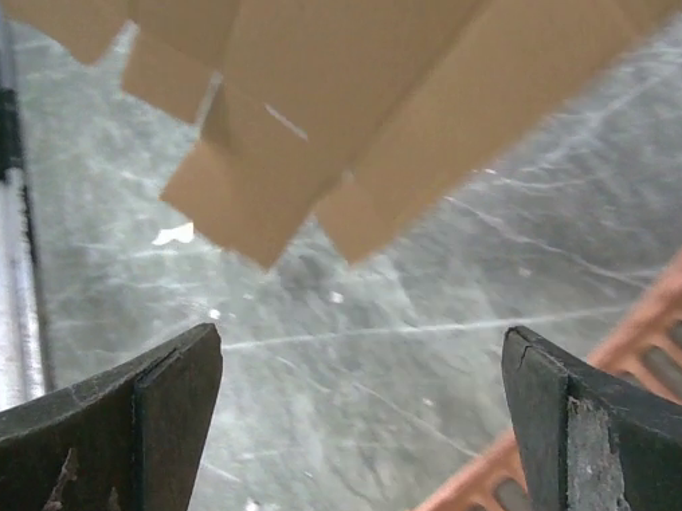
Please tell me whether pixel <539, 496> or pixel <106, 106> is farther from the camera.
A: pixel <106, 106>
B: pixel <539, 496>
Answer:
A
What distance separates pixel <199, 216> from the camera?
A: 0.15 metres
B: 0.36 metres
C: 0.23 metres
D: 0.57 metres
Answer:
B
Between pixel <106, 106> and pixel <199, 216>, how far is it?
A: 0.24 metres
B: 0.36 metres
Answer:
A
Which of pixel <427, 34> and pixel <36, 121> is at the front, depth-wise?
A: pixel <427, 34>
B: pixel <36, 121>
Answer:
A
